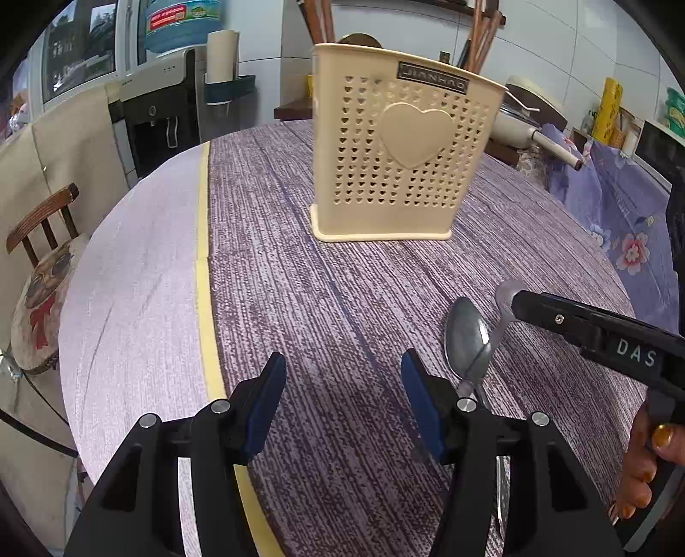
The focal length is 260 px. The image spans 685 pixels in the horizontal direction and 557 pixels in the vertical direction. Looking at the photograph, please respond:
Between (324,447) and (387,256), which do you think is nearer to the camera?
(324,447)

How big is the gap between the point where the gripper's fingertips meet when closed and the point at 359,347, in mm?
26

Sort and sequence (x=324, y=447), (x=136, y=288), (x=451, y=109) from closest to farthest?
(x=324, y=447), (x=451, y=109), (x=136, y=288)

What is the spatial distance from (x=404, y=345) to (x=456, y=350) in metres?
0.03

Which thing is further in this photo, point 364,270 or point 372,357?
point 364,270

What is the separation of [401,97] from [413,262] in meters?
0.13

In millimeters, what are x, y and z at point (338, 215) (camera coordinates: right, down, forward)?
(-4, -57, 202)

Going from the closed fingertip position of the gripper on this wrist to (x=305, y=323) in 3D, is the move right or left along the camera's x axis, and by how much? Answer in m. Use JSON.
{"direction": "left", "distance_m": 0.024}

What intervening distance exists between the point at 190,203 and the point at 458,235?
291 millimetres

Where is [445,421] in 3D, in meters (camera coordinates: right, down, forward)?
(0.031, 0.041, 0.069)

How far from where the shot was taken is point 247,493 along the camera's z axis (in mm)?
92

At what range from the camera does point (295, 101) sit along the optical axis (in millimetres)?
769

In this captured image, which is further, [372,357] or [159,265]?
[159,265]

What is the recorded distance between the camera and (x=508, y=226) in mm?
273

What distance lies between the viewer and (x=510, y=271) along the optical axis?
0.22 metres

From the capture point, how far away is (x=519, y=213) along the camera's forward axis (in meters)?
0.31

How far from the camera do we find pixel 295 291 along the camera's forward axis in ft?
0.59

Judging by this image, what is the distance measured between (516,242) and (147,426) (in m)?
0.34

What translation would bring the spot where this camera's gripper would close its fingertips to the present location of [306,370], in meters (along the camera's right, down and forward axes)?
(-0.020, 0.012, 0.011)

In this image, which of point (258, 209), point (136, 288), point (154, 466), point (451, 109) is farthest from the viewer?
point (258, 209)

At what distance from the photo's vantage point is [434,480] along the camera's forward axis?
10.2 centimetres

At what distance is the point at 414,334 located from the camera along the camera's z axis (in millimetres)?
162

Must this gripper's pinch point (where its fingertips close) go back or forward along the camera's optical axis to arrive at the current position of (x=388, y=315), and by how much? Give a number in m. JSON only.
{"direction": "forward", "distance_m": 0.041}

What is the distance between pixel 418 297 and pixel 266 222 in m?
0.15

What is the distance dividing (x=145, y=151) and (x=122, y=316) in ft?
2.73

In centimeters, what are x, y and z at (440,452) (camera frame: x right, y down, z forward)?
(2.8, 4.8, 6.2)

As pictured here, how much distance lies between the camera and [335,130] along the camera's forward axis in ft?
0.48
